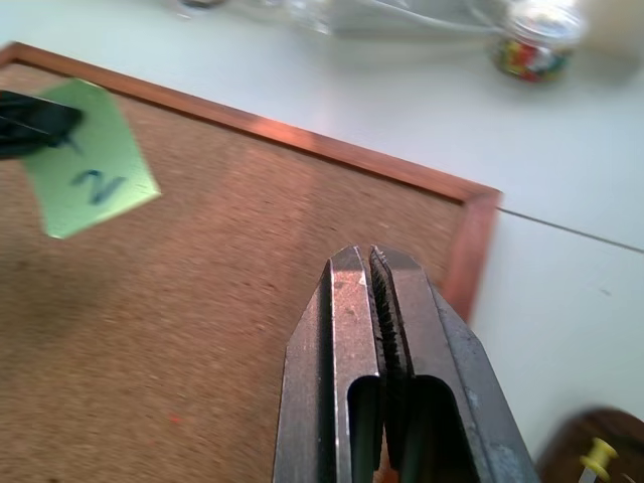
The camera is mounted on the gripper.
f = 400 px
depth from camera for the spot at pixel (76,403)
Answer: 6.9 in
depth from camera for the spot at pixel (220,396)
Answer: 7.0 in
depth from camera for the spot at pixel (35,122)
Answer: 7.3 in
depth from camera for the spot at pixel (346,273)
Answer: 3.1 in
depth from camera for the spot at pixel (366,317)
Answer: 2.7 in
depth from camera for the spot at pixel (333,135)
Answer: 11.0 in
